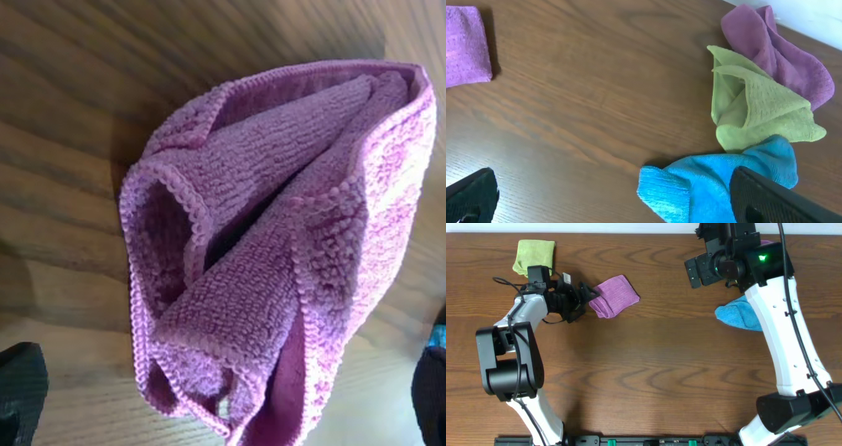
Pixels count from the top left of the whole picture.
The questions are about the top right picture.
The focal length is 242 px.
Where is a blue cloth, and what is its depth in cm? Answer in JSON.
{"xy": [723, 187], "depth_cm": 35.7}
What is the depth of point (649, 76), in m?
0.401
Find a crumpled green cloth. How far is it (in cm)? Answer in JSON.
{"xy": [753, 106], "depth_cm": 32.0}
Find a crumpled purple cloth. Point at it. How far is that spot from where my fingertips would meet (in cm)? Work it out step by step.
Where the fingertips would meet: at (609, 186), depth ≈ 9.5 cm
Crumpled purple cloth: at (779, 58), depth ≈ 38.4 cm
Ahead = object depth - fingertip depth = 38.4 - 9.5 = 28.9 cm
Right of the fingertips ≈ 27.3 cm
Down from the fingertips ≈ -9.8 cm
Distance = √(ahead² + right² + down²) = √(28.9² + 27.3² + (-9.8)²) = 40.9 cm
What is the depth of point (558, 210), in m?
0.355
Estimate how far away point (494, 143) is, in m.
0.358
